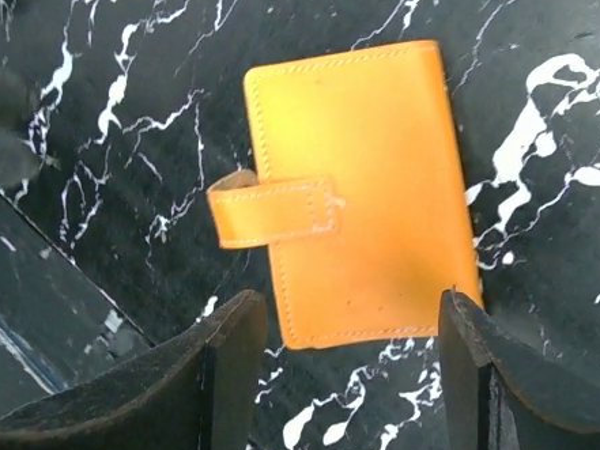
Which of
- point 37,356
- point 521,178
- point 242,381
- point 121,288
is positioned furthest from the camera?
point 37,356

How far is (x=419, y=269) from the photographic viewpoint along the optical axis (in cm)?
20.7

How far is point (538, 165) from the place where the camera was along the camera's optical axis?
0.200 m

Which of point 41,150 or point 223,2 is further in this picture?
point 41,150

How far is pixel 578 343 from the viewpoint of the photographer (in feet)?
0.664

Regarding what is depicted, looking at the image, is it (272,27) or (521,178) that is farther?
(272,27)

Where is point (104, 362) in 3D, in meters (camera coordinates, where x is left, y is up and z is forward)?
(0.099, -0.071, 0.317)

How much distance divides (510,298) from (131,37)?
0.200 m

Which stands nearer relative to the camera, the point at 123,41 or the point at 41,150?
the point at 123,41

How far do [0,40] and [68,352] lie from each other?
0.163 meters

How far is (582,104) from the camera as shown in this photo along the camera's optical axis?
190 millimetres

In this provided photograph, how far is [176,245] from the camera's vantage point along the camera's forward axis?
11.12 inches

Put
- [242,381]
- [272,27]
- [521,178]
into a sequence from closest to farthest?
[242,381], [521,178], [272,27]

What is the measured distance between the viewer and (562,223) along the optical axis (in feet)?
0.654

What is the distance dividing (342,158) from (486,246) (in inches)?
2.48

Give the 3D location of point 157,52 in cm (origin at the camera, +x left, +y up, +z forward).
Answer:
(6.2, 7.6, 27.1)

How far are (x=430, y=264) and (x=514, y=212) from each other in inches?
1.44

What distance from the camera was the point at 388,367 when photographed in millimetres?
240

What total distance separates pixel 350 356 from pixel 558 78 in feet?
0.450

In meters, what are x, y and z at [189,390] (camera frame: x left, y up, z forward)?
(0.016, -0.025, 0.090)

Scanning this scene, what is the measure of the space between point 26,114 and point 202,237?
0.299 feet

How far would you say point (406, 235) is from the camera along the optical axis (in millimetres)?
207

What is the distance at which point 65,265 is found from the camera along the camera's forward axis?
12.61 inches
